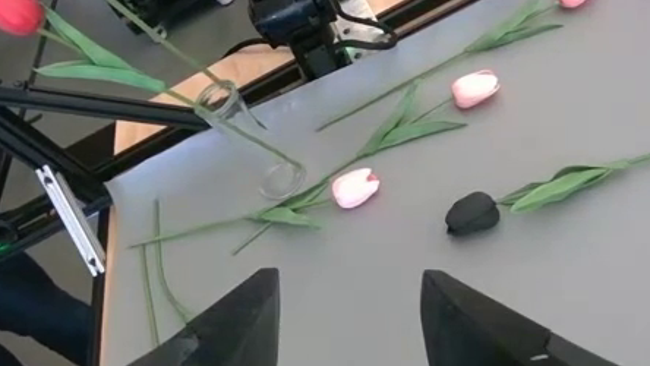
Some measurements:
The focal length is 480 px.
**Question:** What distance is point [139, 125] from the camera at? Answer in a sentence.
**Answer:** From the viewpoint of this photo, point [139, 125] is 70.0 centimeters away.

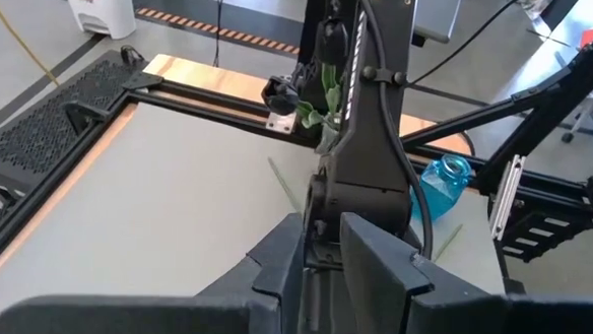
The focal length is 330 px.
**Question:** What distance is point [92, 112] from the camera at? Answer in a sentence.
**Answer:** From the viewpoint of this photo, point [92, 112] is 58.2 centimeters away.

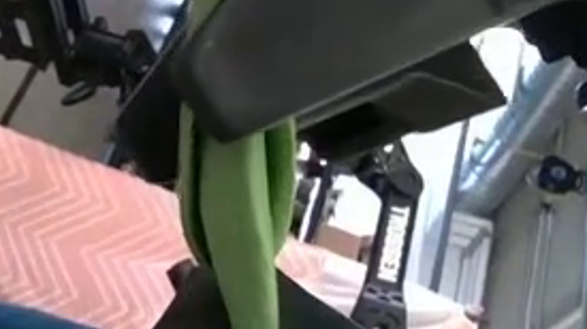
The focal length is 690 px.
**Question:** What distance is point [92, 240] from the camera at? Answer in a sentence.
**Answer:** From the viewpoint of this photo, point [92, 240] is 214.0 centimeters away.

